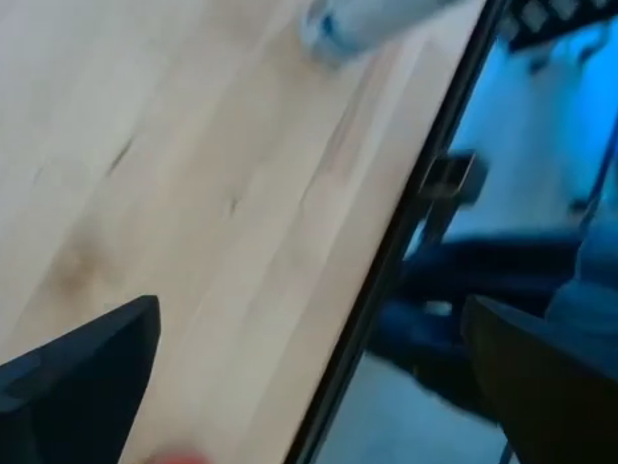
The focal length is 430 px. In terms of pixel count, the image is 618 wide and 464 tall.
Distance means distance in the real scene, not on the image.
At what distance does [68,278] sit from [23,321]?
3.7 centimetres

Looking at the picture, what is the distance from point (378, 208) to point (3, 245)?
0.298 meters

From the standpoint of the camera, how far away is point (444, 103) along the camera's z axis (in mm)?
451

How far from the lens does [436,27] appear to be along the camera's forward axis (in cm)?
43.8

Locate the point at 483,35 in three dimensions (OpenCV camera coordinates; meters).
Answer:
(0.182, -0.207, 0.474)

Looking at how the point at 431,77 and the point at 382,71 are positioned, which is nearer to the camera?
the point at 382,71

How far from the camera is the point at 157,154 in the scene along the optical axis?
295 mm

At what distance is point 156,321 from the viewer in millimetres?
103

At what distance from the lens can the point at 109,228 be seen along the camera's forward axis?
27.9cm

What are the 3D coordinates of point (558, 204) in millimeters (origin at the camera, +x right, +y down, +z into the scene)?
(1112, -124, 2034)

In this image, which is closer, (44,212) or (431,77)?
(44,212)

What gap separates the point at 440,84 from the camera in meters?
0.444

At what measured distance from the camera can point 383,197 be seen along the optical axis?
1.339ft

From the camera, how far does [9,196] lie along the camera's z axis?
0.247m

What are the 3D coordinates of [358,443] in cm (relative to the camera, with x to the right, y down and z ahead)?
(15.2, 66.7, 136.3)

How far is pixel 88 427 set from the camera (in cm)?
7.0

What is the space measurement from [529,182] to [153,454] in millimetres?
1957

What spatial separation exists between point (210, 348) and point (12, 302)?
5.44 inches

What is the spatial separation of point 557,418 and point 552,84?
89.02 inches

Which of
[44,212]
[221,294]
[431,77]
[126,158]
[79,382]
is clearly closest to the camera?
[79,382]

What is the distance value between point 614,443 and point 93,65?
310 mm

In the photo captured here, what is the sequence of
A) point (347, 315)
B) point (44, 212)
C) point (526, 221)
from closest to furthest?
point (44, 212) → point (347, 315) → point (526, 221)

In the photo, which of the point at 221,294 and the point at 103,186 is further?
the point at 221,294
